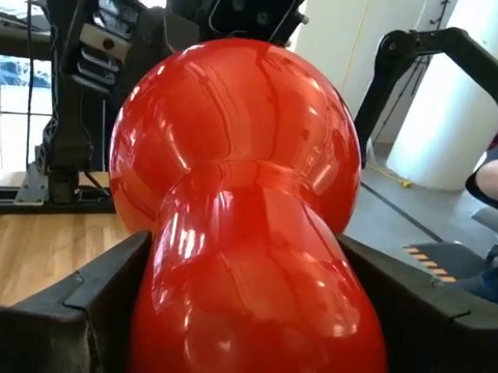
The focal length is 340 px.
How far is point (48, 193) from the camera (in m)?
0.639
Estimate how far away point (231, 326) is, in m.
0.061
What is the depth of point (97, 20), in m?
0.200
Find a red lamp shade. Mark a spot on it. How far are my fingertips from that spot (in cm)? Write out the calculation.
Where the fingertips would meet: pixel (233, 249), depth ≈ 11.0 cm
Red lamp shade: pixel (234, 164), depth ≈ 9.8 cm
Ahead = object depth - fingertip depth = 9.8 - 11.0 = -1.2 cm
Right of the fingertips ≈ -0.1 cm
Down from the fingertips ≈ -2.7 cm
Straight-line distance = sqrt(ahead^2 + right^2 + down^2) = sqrt((-1.2)^2 + (-0.1)^2 + (-2.7)^2) = 3.0 cm
